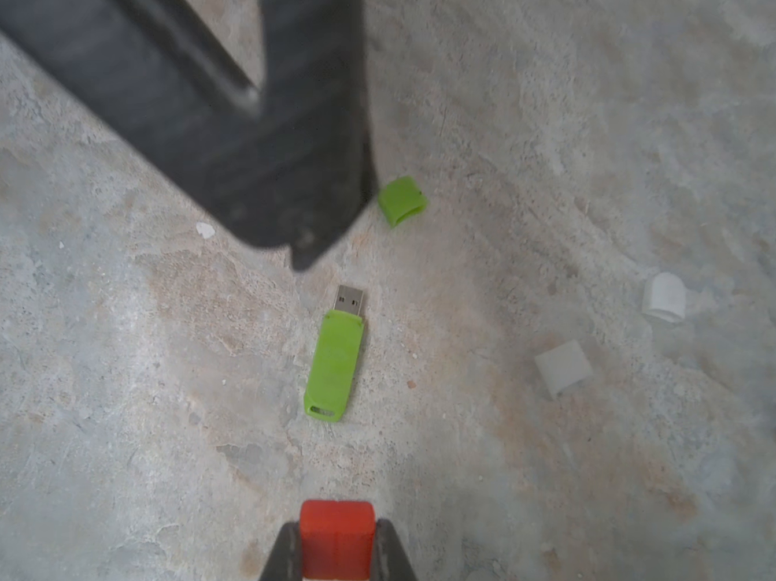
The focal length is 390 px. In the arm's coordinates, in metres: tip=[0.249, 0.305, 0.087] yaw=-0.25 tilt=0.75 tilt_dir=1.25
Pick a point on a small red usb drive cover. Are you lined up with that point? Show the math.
Small red usb drive cover: pixel (336, 539)
Going straight down, the gripper lands at: (336, 537)
Error right in the image ≈ -0.001 m
Error up in the image ≈ 0.003 m
Image right, in the arm's axes = (cos(yaw), sin(yaw)) = (cos(-0.25), sin(-0.25)) = (0.969, -0.247)
Image up, in the arm's axes = (-sin(yaw), cos(yaw)) = (0.247, 0.969)
Move = error right × image right + error up × image up = -0.001 × (0.969, -0.247) + 0.003 × (0.247, 0.969) = (0.000, 0.003) m
New position = tip + move = (0.249, 0.305) + (0.000, 0.003) = (0.249, 0.308) m
Distance to move = √(0.000² + 0.003²) = 0.003 m
Lined up (within 0.02 m)? 0.003 < 0.02, so yes
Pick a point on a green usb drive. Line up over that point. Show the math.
Green usb drive: pixel (336, 363)
Going straight down, the gripper lands at: (336, 537)
Error right in the image ≈ 0.005 m
Error up in the image ≈ 0.051 m
Image right, in the arm's axes = (cos(yaw), sin(yaw)) = (cos(-0.25), sin(-0.25)) = (0.969, -0.247)
Image up, in the arm's axes = (-sin(yaw), cos(yaw)) = (0.247, 0.969)
Move = error right × image right + error up × image up = 0.005 × (0.969, -0.247) + 0.051 × (0.247, 0.969) = (0.017, 0.048) m
New position = tip + move = (0.249, 0.305) + (0.017, 0.048) = (0.266, 0.353) m
Distance to move = √(0.017² + 0.048²) = 0.051 m
Lined up to begin with (within 0.02 m)? 0.051 ≥ 0.02, so no
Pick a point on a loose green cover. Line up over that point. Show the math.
Loose green cover: pixel (400, 201)
Going straight down, the gripper lands at: (336, 537)
Error right in the image ≈ 0.034 m
Error up in the image ≈ 0.124 m
Image right, in the arm's axes = (cos(yaw), sin(yaw)) = (cos(-0.25), sin(-0.25)) = (0.969, -0.247)
Image up, in the arm's axes = (-sin(yaw), cos(yaw)) = (0.247, 0.969)
Move = error right × image right + error up × image up = 0.034 × (0.969, -0.247) + 0.124 × (0.247, 0.969) = (0.064, 0.112) m
New position = tip + move = (0.249, 0.305) + (0.064, 0.112) = (0.313, 0.417) m
Distance to move = √(0.064² + 0.112²) = 0.129 m
Lined up to begin with (within 0.02 m)? 0.129 ≥ 0.02, so no
